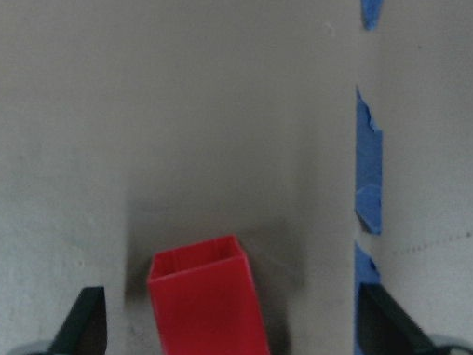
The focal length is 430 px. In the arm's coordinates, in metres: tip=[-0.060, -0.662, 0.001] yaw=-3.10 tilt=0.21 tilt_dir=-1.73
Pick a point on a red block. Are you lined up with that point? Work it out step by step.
Red block: at (200, 282)
Spot straight below the gripper: (229, 296)
Error right in the image ≈ -0.011 m
Error up in the image ≈ 0.013 m
Image right, in the arm's axes = (cos(yaw), sin(yaw)) = (cos(-3.10), sin(-3.10)) = (-0.999, -0.042)
Image up, in the arm's axes = (-sin(yaw), cos(yaw)) = (0.042, -0.999)
Move = error right * image right + error up * image up = -0.011 * (-0.999, -0.042) + 0.013 * (0.042, -0.999) = (0.012, -0.013) m
Goal = tip + move = (-0.060, -0.662) + (0.012, -0.013) = (-0.048, -0.675) m
Distance to move = sqrt(0.012^2 + (-0.013)^2) = 0.018 m
Lined up (within 0.02 m)? 0.018 < 0.02, so yes
